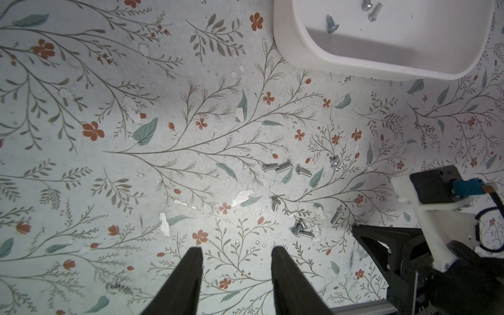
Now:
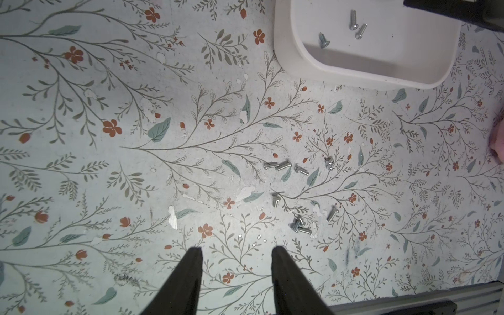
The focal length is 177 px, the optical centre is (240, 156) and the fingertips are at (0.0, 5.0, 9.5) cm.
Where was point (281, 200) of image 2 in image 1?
[282, 203]
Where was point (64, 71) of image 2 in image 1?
[34, 69]
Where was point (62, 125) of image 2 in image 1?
[36, 129]
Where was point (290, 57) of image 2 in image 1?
[293, 45]
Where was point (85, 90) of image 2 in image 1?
[60, 89]
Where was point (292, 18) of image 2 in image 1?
[294, 0]
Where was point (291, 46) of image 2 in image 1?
[293, 32]
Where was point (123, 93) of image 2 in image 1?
[103, 92]
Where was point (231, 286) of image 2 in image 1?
[229, 291]
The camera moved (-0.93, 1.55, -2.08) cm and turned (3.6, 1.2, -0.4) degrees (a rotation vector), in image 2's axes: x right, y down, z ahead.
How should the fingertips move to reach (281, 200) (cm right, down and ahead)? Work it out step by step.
Same point in image 1: (282, 203)
Lens distortion: small
Corrected for the turn = (282, 203) rotated by (-3.6, -1.2, 0.4) degrees = (278, 215)
Parallax in y = 215 − 200 = 15 px
Pixels from centre = 215 − 156 = 59 px
Depth = (focal length × move down − pixels from centre × move ahead) ÷ parallax = (177 × 1.55 − 59 × (-2.08)) ÷ 15 = (274.35 − (-122.72)) ÷ 15 = 397.07 ÷ 15 = 26.5 cm
Right of the camera ≈ 6.3 cm
Down from the camera ≈ 6.1 cm
Offset = (right, down, depth) − fingertips = (6.3, 6.1, 26.5) − (0.0, 5.0, 9.5) = (6.3, 1.1, 17.0) cm
Between the fingers? no
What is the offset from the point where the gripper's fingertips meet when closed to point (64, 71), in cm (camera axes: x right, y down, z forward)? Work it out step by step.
Same point in image 1: (34, 69)
Lens distortion: small
Corrected for the turn = (34, 69) rotated by (-3.6, -1.2, 0.4) degrees = (32, 79)
Parallax in x = 32 − 64 = -32 px
Pixels from centre = 32 − 240 = -208 px
Depth = (focal length × move right − pixels from centre × move ahead) ÷ parallax = (177 × (-0.93) − (-208) × (-2.08)) ÷ (-32) = (-164.61 − 432.64) ÷ (-32) = -597.25 ÷ (-32) = 18.7 cm
Right of the camera ≈ -18.6 cm
Down from the camera ≈ -8.5 cm
Offset = (right, down, depth) − fingertips = (-18.6, -8.5, 18.7) − (0.0, 5.0, 9.5) = (-18.6, -13.5, 9.2) cm
Between the fingers? no
